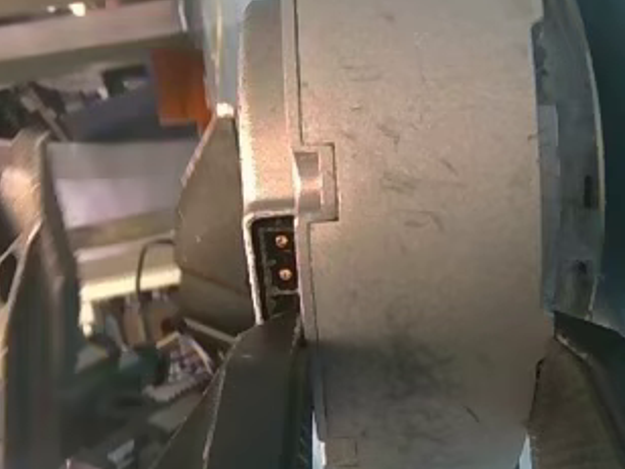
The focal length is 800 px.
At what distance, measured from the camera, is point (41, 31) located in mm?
1016

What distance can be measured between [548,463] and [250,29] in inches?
2.44

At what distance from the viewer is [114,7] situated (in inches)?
40.38

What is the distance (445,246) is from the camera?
0.081 meters

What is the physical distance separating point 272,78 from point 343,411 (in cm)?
4.0

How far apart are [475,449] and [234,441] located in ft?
0.119

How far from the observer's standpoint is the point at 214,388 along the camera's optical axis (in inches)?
3.16

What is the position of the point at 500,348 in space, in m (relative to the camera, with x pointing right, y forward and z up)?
(0.020, 0.085, -0.012)

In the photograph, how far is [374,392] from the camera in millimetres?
89

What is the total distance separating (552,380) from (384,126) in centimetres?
3.2

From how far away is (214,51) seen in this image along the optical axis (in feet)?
2.460

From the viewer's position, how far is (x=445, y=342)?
0.279 feet

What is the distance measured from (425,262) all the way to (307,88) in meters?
0.022

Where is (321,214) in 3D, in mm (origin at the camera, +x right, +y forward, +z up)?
(1, 82, 2)

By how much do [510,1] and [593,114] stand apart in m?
0.021

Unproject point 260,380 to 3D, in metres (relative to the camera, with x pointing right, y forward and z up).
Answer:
(-0.005, 0.079, -0.014)

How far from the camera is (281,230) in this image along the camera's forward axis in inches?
3.80

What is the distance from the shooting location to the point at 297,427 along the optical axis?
0.074m
